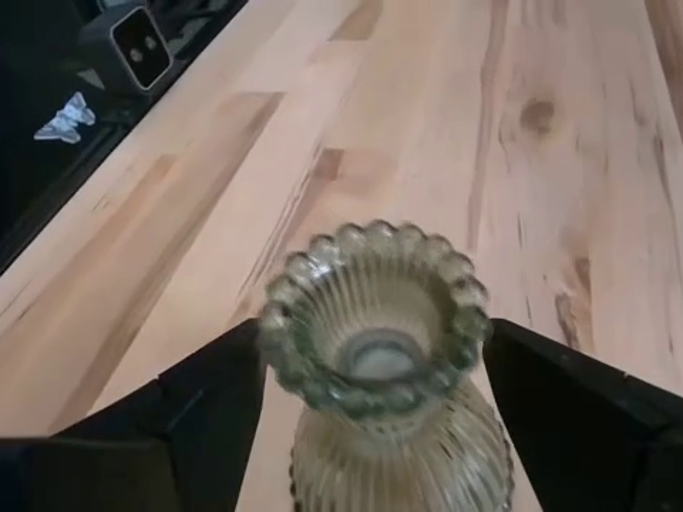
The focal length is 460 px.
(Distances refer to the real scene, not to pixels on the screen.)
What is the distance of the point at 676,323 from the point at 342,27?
30.8 centimetres

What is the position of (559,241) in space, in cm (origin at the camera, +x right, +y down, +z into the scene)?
(9.3, -0.6, 19.8)

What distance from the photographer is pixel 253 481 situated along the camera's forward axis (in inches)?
6.16

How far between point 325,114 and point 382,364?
22.4 centimetres

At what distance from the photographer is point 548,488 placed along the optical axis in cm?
8.1

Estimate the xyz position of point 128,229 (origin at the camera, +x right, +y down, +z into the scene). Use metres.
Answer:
(-0.114, -0.014, 0.245)

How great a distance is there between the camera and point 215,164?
27.0 cm

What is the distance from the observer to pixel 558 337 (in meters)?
0.17

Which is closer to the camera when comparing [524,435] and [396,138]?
[524,435]

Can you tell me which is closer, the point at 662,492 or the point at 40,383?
the point at 662,492

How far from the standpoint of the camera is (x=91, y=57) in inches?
11.86

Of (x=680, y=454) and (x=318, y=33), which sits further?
(x=318, y=33)

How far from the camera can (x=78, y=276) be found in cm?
22.9

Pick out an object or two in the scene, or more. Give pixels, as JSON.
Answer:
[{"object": "greenish ribbed glass candle holder", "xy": [373, 354]}]

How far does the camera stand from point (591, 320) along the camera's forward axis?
0.565 feet

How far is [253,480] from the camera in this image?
15.7 centimetres

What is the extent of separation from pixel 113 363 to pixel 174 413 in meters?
0.15

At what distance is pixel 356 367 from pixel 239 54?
1.090 feet
